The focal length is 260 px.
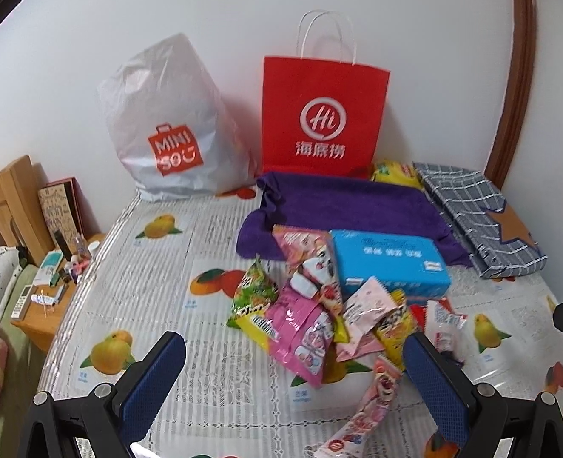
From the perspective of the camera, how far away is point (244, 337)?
27.0 cm

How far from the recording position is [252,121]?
57.0cm

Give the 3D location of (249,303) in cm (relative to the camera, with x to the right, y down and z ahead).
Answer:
(-3.5, 8.0, 27.5)

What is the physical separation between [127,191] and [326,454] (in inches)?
29.19

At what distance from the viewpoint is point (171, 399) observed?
0.201 metres

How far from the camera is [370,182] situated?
520 mm

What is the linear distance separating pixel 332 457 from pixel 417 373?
5.61 inches

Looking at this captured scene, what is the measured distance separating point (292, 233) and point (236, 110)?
415mm

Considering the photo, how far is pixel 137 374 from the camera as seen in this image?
0.069 m

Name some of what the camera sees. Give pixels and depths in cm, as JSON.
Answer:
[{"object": "blue tissue box", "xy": [389, 262], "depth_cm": 29.0}]

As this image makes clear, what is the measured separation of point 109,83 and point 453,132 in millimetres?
808

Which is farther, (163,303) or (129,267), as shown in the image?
(129,267)

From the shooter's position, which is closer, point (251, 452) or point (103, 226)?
point (251, 452)

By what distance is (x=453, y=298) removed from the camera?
12.45 inches

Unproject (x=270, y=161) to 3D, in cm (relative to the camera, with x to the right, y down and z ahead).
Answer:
(-2.2, -13.6, 51.6)

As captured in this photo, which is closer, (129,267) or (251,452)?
(251,452)

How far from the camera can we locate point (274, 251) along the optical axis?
36.2 centimetres

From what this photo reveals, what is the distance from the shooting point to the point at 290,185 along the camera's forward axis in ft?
1.716
